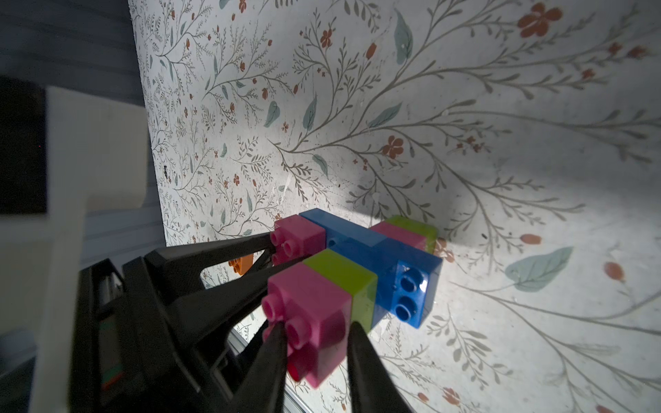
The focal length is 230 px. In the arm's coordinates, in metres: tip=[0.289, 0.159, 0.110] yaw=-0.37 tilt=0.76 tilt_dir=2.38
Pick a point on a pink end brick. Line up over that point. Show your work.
Pink end brick: at (306, 302)
Spot straight below the gripper: (322, 334)
Gap right in the image ≈ -0.002 m
Gap up in the image ≈ 0.016 m
Image right, in the arm's axes = (cos(yaw), sin(yaw)) = (cos(-0.37), sin(-0.37)) = (0.932, -0.362)
Image up, in the arm's axes = (-sin(yaw), cos(yaw)) = (0.362, 0.932)
Move = gap right × image right + gap up × image up = -0.002 × (0.932, -0.362) + 0.016 × (0.362, 0.932) = (0.004, 0.016) m
Target = tip + move = (0.289, 0.159) + (0.004, 0.016) = (0.293, 0.175) m
Length of the move = √(0.004² + 0.016²) = 0.016 m
Lined up before moving (within 0.02 m)? 0.016 < 0.02, so yes
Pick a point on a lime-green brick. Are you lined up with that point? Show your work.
Lime-green brick: at (356, 280)
Spot straight below the gripper: (322, 334)
Gap right in the image ≈ 0.004 m
Gap up in the image ≈ 0.017 m
Image right, in the arm's axes = (cos(yaw), sin(yaw)) = (cos(-0.37), sin(-0.37)) = (0.932, -0.362)
Image up, in the arm's axes = (-sin(yaw), cos(yaw)) = (0.362, 0.932)
Move = gap right × image right + gap up × image up = 0.004 × (0.932, -0.362) + 0.017 × (0.362, 0.932) = (0.010, 0.014) m
Target = tip + move = (0.289, 0.159) + (0.010, 0.014) = (0.299, 0.173) m
Length of the move = √(0.010² + 0.014²) = 0.017 m
Lined up (within 0.02 m)? 0.017 < 0.02, so yes
